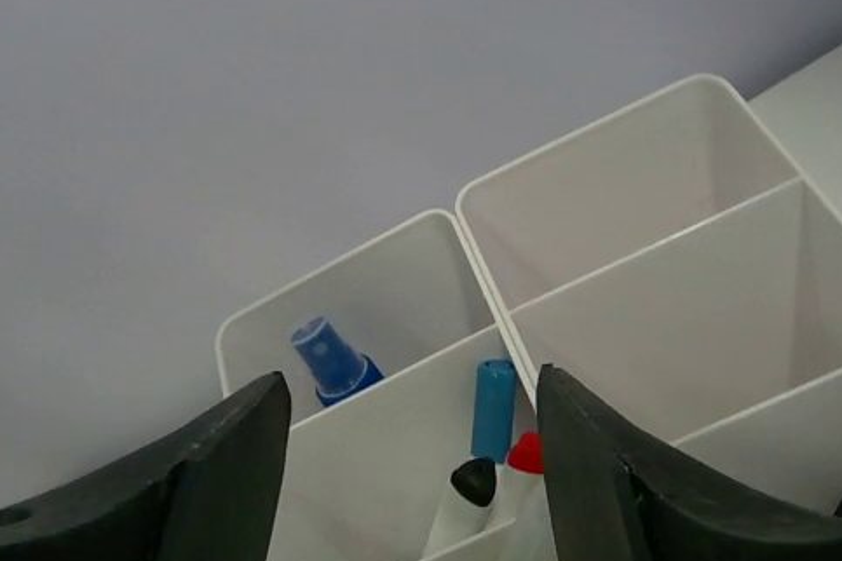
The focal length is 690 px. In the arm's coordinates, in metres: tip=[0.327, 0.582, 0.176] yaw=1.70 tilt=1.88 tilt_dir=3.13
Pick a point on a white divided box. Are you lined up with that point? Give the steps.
White divided box: at (659, 255)
Spot straight below the gripper: (505, 539)
Error right in the picture ≈ 0.065 m
Error up in the picture ≈ 0.058 m
Picture right, in the arm's axes = (cos(yaw), sin(yaw)) = (cos(1.70), sin(1.70)) = (-0.129, 0.992)
Picture up, in the arm's axes = (-sin(yaw), cos(yaw)) = (-0.992, -0.129)
Move = error right × picture right + error up × picture up = 0.065 × (-0.129, 0.992) + 0.058 × (-0.992, -0.129) = (-0.066, 0.057) m
Target = tip + move = (0.327, 0.582) + (-0.066, 0.057) = (0.261, 0.639) m
Length of the move = √((-0.066)² + 0.057²) = 0.087 m
Lined up (within 0.02 m)? 0.087 ≥ 0.02, so no
